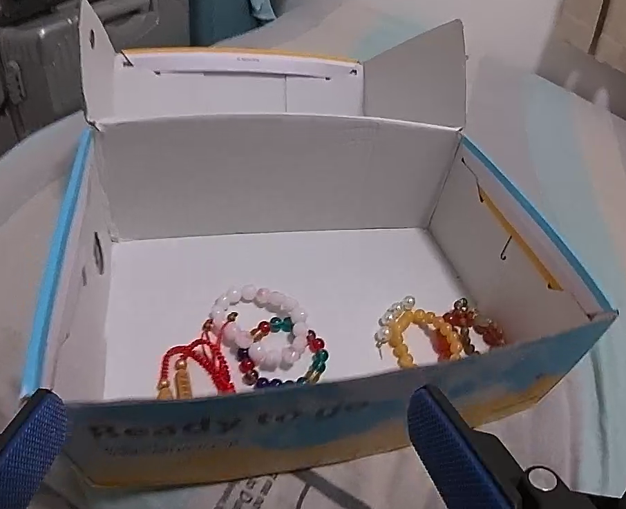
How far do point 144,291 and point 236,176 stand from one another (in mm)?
124

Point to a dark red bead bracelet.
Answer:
(481, 329)

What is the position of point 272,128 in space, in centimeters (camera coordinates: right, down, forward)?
(-3.0, -10.2, 33.4)

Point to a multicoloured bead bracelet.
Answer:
(293, 356)

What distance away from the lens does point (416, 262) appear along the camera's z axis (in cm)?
41.2

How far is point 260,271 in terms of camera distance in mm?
363

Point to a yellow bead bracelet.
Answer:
[419, 341]

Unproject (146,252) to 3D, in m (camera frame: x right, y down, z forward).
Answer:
(-0.146, -0.003, 0.355)

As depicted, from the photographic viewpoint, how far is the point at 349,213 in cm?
41.6

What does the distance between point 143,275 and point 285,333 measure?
0.129 m

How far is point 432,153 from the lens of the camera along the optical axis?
394mm

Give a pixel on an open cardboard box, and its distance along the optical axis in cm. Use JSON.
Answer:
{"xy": [271, 182], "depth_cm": 36.7}

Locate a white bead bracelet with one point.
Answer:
(260, 326)

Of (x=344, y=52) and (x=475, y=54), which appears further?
(x=475, y=54)

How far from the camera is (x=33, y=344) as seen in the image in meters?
0.145

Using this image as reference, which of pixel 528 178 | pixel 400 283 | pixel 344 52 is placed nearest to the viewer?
pixel 400 283

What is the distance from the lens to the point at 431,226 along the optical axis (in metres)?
0.450

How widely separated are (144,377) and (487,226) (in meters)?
0.311

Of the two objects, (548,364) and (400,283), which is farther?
(400,283)

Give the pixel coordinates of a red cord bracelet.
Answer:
[197,359]

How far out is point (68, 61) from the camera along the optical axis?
1.929 feet

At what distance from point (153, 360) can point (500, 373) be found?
228 mm

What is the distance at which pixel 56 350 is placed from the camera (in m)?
0.162
